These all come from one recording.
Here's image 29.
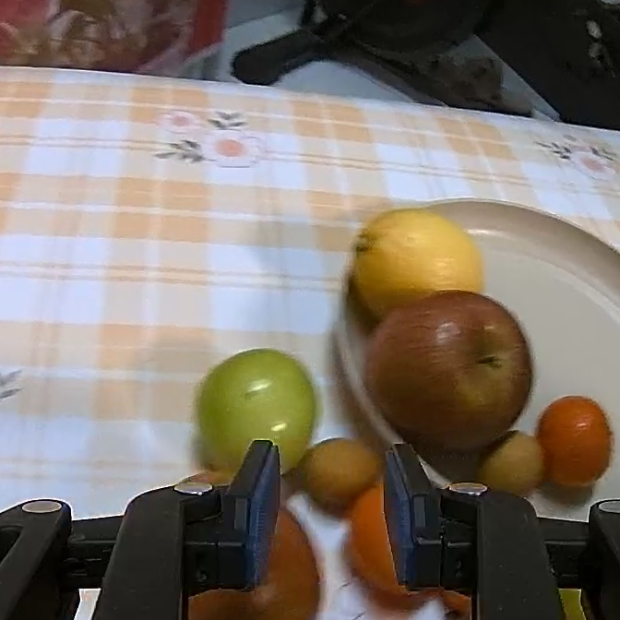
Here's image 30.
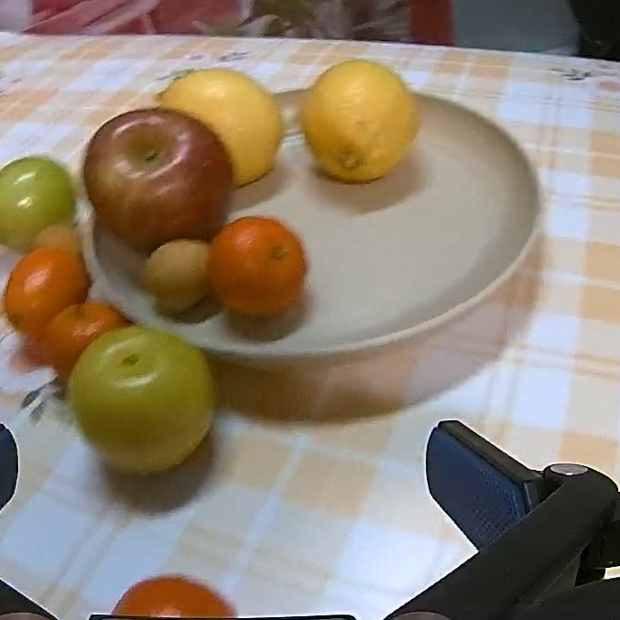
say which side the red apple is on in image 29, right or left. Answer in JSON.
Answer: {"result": "right"}
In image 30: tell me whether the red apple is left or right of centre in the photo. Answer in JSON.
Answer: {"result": "left"}
